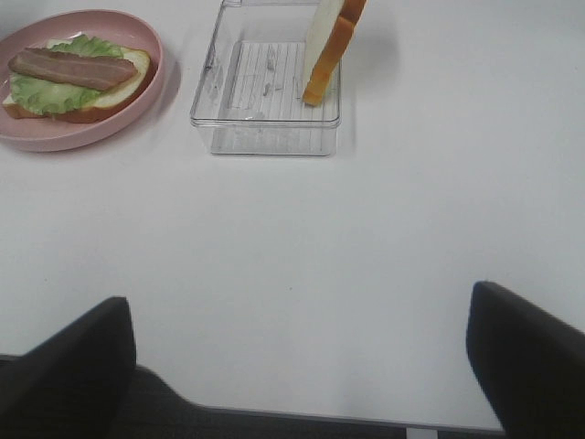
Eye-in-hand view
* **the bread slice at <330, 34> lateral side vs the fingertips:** right
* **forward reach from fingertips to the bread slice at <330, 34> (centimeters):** 31
